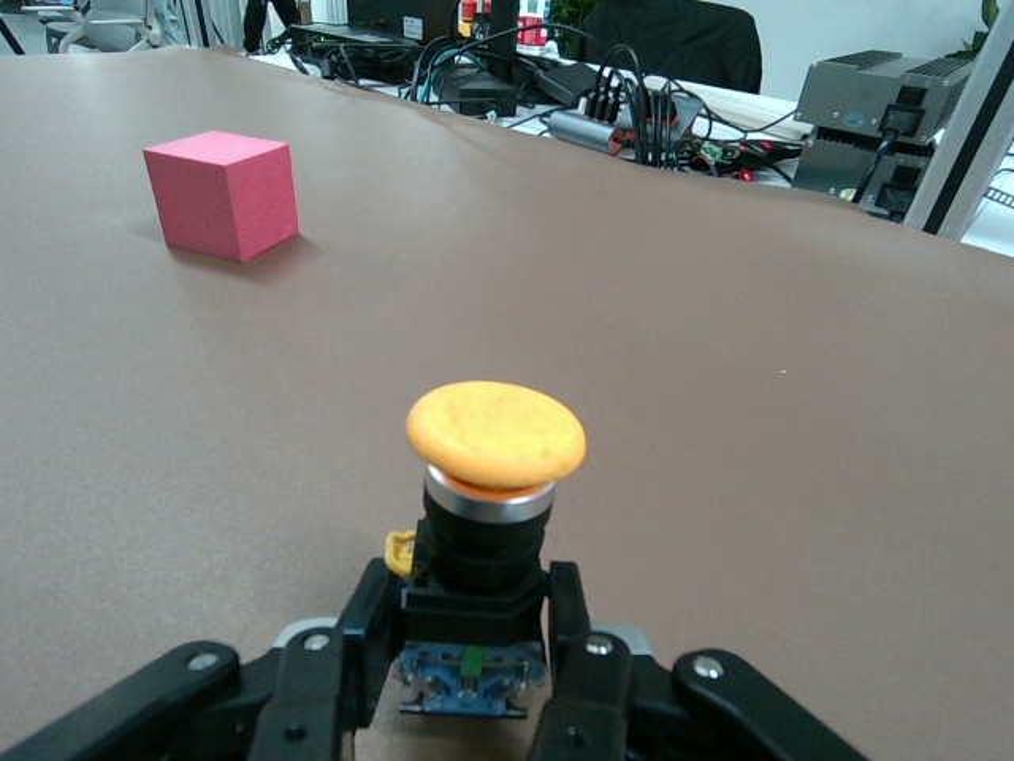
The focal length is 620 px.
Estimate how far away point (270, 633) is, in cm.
17.6
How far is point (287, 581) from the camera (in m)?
0.191
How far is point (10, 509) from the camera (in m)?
0.206
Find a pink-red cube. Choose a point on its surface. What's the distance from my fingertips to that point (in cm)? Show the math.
Where the fingertips would meet: pixel (473, 619), depth ≈ 16.4 cm
Pink-red cube: pixel (224, 186), depth ≈ 34.7 cm
Ahead = object depth − fingertip depth = 34.7 − 16.4 = 18.3 cm
Right of the fingertips ≈ -15.3 cm
Down from the fingertips ≈ -17.6 cm
Straight-line distance = √(ahead² + right² + down²) = √(18.3² + (-15.3)² + (-17.6)²) = 29.6 cm
